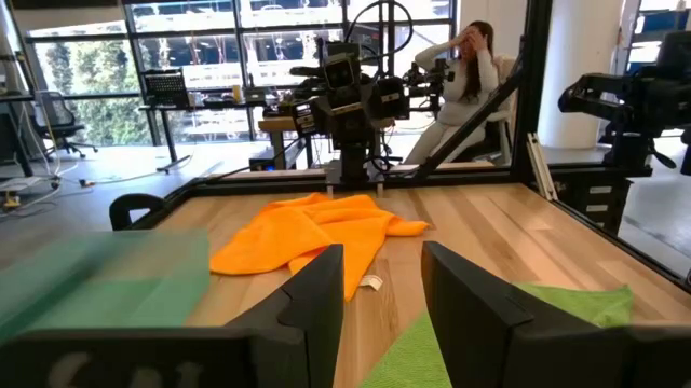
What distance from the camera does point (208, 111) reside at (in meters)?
3.904

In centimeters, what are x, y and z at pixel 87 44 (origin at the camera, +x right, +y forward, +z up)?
(-291.2, 386.1, 171.1)

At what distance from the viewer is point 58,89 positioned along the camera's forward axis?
401.9 centimetres

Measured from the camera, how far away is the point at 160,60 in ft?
12.677

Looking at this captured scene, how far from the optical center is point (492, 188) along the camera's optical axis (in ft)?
2.511

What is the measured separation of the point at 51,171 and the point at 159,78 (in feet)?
5.409

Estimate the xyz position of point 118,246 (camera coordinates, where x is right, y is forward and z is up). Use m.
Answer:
(-0.305, 0.458, -0.065)

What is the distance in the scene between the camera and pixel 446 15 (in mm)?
3709

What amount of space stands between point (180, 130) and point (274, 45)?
144.8cm

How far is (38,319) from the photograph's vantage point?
0.382 metres

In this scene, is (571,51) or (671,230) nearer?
(671,230)

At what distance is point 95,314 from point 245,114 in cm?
378.0

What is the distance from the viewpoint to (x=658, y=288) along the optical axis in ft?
1.305

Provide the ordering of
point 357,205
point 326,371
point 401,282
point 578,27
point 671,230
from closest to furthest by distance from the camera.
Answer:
point 326,371
point 401,282
point 357,205
point 671,230
point 578,27

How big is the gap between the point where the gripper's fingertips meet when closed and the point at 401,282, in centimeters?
33.4

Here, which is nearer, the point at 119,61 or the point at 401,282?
the point at 401,282

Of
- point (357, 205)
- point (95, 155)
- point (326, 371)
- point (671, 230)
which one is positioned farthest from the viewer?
point (95, 155)

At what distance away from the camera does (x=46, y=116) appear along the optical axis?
3.855 m

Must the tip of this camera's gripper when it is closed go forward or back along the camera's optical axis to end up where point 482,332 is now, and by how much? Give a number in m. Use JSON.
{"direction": "back", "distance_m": 0.042}

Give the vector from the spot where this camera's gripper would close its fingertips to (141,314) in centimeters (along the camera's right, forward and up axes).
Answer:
(-19.0, 19.3, -8.3)

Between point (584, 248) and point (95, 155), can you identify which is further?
point (95, 155)

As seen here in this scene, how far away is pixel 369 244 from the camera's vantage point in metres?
0.510

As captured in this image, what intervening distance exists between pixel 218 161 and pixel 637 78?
11.463 ft

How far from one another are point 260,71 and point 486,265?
12.725 feet

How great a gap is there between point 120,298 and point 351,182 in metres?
0.480

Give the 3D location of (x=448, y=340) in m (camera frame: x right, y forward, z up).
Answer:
(0.024, 0.084, -0.034)

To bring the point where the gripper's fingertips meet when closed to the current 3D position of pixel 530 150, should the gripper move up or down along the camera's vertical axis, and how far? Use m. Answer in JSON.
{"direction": "up", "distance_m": 0.118}
